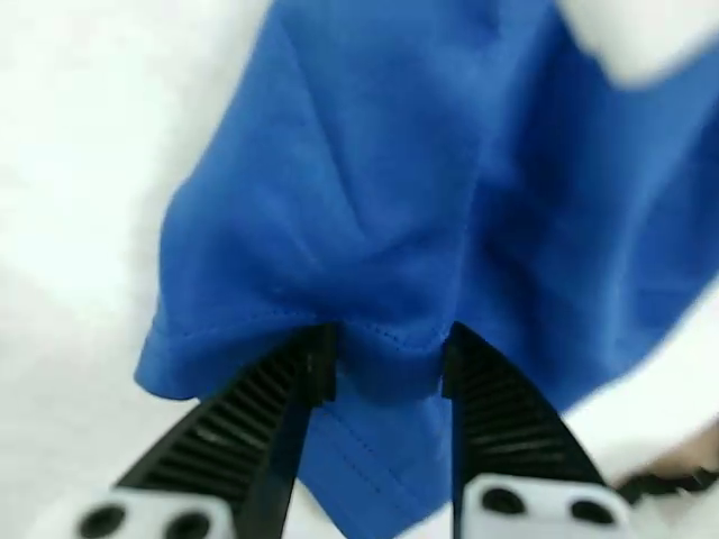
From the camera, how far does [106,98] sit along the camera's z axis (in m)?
0.109

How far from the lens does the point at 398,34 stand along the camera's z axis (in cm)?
10.6

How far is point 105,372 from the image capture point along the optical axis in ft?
0.464

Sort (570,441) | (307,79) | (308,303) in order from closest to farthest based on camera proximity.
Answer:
(570,441) → (307,79) → (308,303)

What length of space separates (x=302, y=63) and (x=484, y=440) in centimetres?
8.4

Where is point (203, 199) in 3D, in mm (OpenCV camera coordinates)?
(-35, -16, 115)

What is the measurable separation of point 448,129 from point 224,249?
6.0cm

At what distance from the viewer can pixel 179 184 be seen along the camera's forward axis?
0.119 meters

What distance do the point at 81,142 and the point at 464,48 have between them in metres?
0.087

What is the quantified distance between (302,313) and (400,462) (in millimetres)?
60

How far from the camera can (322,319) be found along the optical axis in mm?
138

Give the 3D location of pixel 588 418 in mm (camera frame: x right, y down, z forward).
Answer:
(76, 49, 170)

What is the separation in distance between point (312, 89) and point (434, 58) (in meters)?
0.027

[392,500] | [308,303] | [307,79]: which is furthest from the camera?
[392,500]

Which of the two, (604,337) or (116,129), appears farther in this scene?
(604,337)

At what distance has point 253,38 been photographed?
106 mm

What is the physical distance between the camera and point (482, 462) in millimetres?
85

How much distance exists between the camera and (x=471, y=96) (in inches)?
4.53

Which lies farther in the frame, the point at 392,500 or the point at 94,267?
the point at 392,500

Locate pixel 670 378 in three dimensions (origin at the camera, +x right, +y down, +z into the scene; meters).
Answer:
(0.101, 0.035, 0.165)

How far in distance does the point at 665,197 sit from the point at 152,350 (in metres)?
0.139

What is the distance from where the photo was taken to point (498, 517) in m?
0.073

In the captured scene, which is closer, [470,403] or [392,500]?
[470,403]
